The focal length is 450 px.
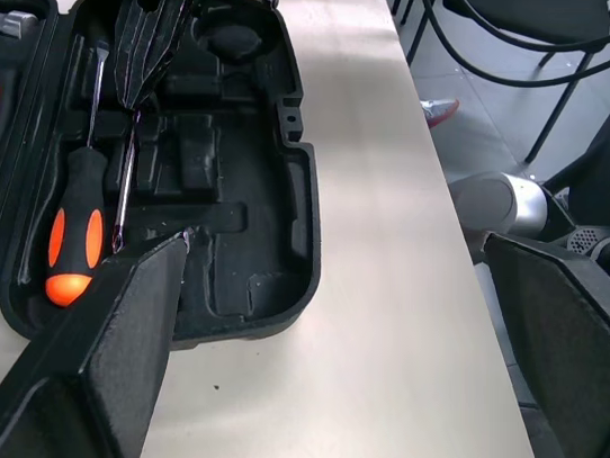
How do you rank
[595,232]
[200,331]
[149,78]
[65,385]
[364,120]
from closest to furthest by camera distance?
[65,385] < [200,331] < [149,78] < [364,120] < [595,232]

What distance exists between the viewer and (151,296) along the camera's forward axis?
0.078m

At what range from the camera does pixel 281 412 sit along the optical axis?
7.46 inches

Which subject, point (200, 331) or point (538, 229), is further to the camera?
point (538, 229)

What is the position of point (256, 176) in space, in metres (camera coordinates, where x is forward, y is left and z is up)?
(0.239, 0.027, 0.029)

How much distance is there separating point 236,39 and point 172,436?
9.09 inches

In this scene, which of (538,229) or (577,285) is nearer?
(577,285)

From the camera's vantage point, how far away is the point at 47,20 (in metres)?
0.252

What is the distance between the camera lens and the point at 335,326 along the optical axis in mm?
213

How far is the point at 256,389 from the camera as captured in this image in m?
0.192

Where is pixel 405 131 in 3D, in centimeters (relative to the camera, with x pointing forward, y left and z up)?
(29.0, -6.6, 6.4)

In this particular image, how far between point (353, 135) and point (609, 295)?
0.222 meters

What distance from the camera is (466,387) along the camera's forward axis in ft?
0.686

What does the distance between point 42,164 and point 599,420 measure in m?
0.228

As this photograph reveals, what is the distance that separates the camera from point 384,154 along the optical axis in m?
0.275

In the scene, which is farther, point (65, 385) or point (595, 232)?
point (595, 232)

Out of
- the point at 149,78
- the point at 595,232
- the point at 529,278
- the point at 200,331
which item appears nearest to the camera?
the point at 529,278

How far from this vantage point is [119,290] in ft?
0.225

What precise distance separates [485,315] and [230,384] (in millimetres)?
134

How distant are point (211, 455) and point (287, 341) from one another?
0.057 meters

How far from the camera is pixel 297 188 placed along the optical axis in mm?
228

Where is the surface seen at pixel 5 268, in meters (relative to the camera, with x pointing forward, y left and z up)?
(0.176, 0.122, -0.016)

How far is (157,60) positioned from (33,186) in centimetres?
8.7
